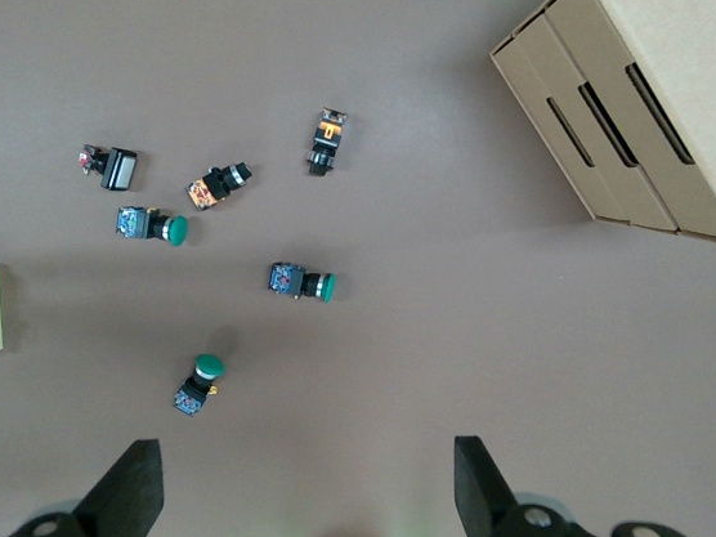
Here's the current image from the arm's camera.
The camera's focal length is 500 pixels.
the spot at (x=668, y=258) observed depth - 0.636 meters.
the spot at (x=536, y=379) observed depth - 0.666 meters.
the spot at (x=531, y=52) observed depth - 0.493 meters.
